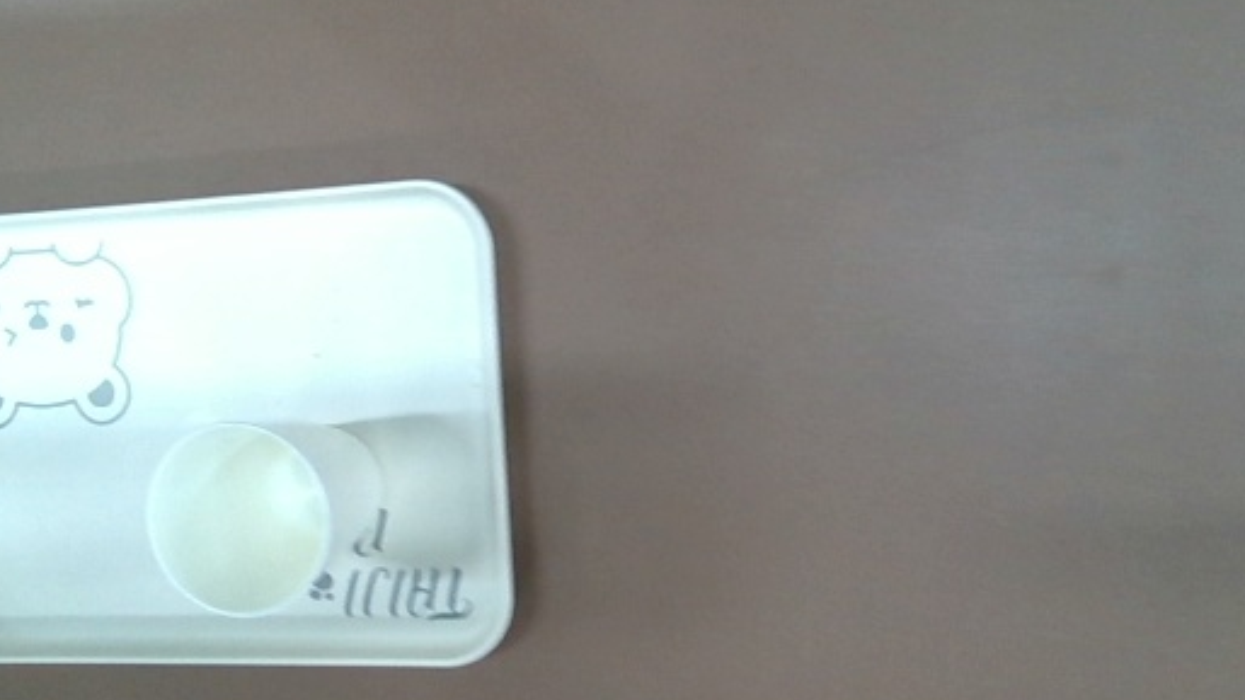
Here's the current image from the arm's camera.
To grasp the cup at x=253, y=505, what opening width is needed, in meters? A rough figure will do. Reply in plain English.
The span of the cup at x=253, y=505 from edge to edge is 0.09 meters.

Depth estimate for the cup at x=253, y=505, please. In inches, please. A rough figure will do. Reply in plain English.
Measured from the camera, the cup at x=253, y=505 is 17 inches away.

